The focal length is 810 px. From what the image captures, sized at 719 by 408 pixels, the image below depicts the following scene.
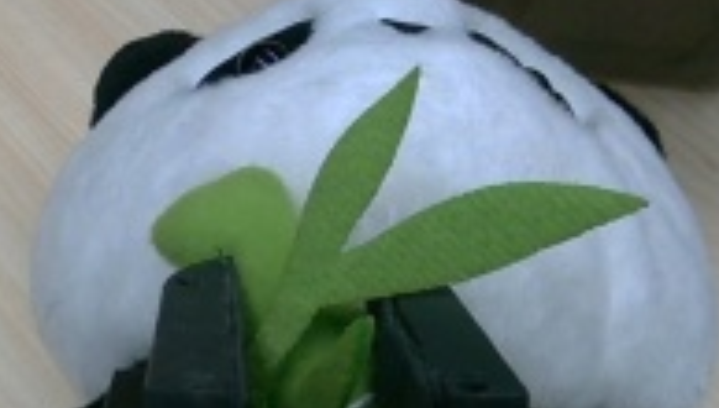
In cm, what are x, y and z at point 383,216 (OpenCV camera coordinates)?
(0.2, 0.2, 9.7)

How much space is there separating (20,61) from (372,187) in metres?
0.210

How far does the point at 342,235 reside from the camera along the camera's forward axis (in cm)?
9.3

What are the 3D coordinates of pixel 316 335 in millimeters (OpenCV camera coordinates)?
(-5, 15, 91)

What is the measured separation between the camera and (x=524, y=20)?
0.869 ft

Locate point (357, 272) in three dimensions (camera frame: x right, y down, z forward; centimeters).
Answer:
(-0.1, 0.8, 9.2)

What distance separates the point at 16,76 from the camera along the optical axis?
0.260 m

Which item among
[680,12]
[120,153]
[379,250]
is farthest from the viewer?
[680,12]

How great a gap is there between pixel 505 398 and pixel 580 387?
0.125 feet

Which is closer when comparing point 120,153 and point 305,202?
point 305,202

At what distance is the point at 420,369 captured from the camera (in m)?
0.077

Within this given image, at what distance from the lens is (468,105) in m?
0.104

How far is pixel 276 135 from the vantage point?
100mm

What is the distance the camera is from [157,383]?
7.1cm

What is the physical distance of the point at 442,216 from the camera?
9.4 centimetres

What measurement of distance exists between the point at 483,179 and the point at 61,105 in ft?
0.633

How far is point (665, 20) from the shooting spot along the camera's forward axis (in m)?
0.263

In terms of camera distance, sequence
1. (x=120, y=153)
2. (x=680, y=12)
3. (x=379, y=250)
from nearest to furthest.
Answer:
(x=379, y=250) → (x=120, y=153) → (x=680, y=12)

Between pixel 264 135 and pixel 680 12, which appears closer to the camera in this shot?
pixel 264 135

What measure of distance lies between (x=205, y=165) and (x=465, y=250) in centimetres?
3.4

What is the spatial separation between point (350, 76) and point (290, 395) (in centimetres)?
4.1
